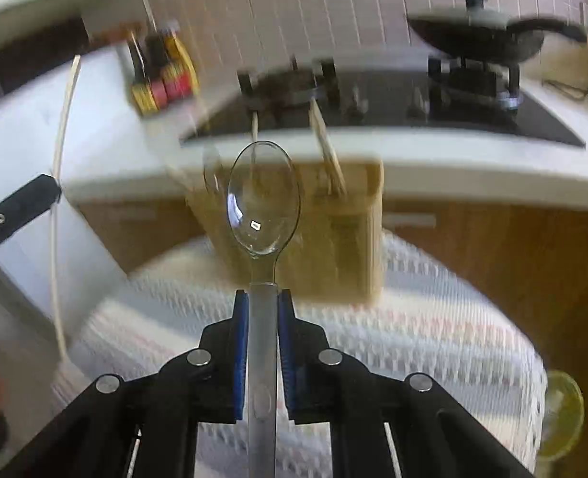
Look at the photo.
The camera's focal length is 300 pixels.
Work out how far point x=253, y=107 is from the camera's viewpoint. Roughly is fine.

The camera is 22 inches from point x=253, y=107.

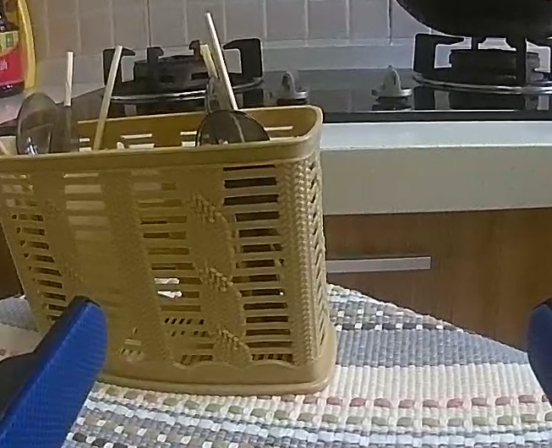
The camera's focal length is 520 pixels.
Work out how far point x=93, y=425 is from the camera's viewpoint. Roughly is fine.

The camera is 10 inches from point x=93, y=425.

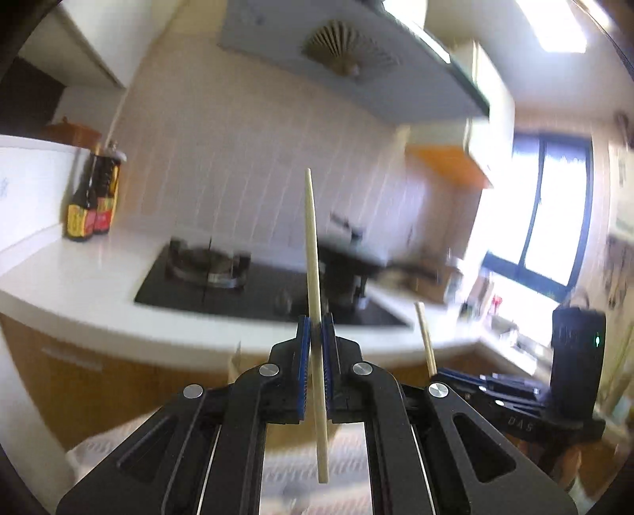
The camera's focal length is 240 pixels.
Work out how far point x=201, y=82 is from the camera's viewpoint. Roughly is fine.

The camera is 24 inches from point x=201, y=82.

